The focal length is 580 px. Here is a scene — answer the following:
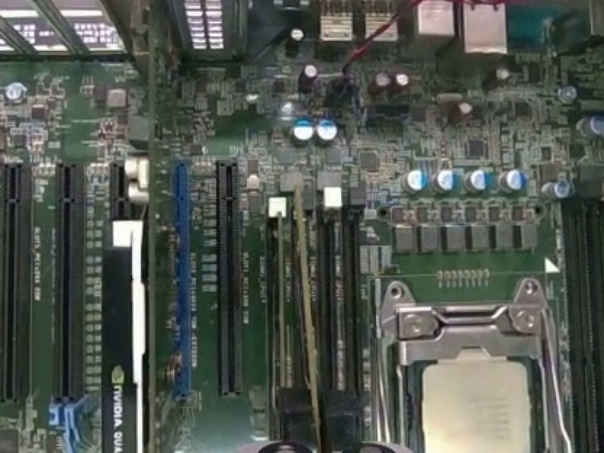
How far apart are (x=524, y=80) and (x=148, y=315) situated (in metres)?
0.184

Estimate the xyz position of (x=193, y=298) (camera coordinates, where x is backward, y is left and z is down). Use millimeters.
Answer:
(-228, 43, 28)

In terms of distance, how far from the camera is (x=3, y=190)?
21.3cm

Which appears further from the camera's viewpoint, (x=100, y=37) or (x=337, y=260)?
(x=337, y=260)

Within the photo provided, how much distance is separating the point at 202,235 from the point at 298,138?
5.4 cm

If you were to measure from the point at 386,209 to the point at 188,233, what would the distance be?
0.265ft

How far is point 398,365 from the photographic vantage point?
232 mm

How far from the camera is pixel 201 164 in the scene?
22.9 cm

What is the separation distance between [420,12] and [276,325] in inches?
5.20

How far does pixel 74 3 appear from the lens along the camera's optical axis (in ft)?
0.581

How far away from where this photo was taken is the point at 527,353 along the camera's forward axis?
0.235 meters

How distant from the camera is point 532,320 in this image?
237 millimetres

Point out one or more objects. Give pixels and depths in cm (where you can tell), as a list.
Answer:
- CPU socket [474,397]: 23.2 cm
- ram [308,318]

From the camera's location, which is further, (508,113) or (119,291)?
(508,113)

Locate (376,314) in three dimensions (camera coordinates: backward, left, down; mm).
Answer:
(-232, -30, 35)

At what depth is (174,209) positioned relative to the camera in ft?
0.662

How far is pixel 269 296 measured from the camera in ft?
0.754

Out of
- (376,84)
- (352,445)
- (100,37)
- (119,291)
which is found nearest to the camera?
(352,445)
